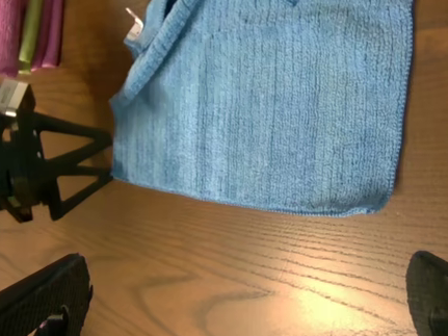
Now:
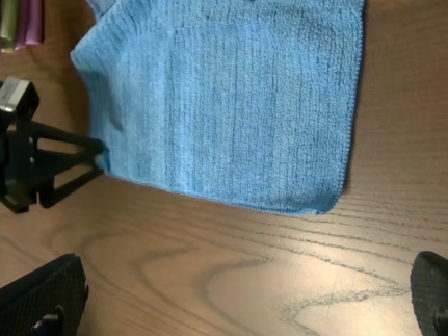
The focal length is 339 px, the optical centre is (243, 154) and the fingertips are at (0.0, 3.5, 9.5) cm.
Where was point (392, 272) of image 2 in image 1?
[392, 312]
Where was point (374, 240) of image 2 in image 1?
[375, 280]
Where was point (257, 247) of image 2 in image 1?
[258, 279]
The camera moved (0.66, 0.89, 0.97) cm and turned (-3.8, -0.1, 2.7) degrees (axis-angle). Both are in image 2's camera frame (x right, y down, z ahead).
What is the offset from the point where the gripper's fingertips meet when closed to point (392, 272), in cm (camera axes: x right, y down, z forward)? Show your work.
In image 1: (392, 312)
Lens distortion: small
With the camera's turn undone = (392, 312) rotated by (3.8, 0.1, -2.7) degrees = (395, 279)
Shift in y = 279 - 272 = 7 px, too small to triangulate
Depth ~ 22.7 cm
Right of the camera ~ 10.1 cm
Down from the camera ~ 8.0 cm
Offset = (right, down, depth) - fingertips = (10.1, 8.0, 22.7) - (0.0, 3.5, 9.5) = (10.1, 4.5, 13.2) cm
Between the fingers? no
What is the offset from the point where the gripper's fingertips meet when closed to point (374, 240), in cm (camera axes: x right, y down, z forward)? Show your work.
In image 1: (375, 280)
Lens distortion: small
With the camera's turn undone = (375, 280) rotated by (3.8, 0.1, -2.7) degrees = (378, 249)
Shift in y = 249 - 240 = 9 px, too small to triangulate
Depth ~ 23.2 cm
Right of the camera ~ 9.1 cm
Down from the camera ~ 6.0 cm
Offset = (right, down, depth) - fingertips = (9.1, 6.0, 23.2) - (0.0, 3.5, 9.5) = (9.1, 2.5, 13.7) cm
Between the fingers? no
